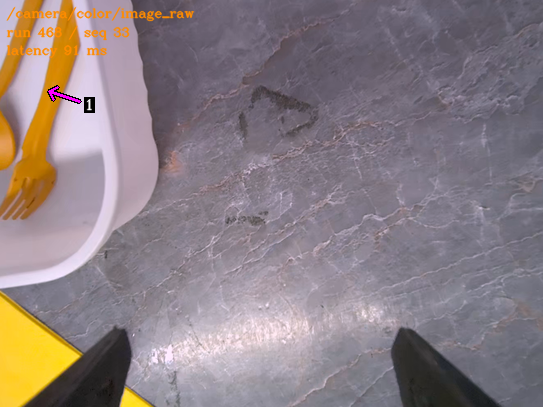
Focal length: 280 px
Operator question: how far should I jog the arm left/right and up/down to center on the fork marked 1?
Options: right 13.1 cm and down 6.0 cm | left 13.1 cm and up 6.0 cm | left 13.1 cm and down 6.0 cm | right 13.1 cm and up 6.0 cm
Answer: left 13.1 cm and up 6.0 cm
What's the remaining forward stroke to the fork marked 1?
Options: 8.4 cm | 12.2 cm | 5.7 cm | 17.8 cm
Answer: 12.2 cm
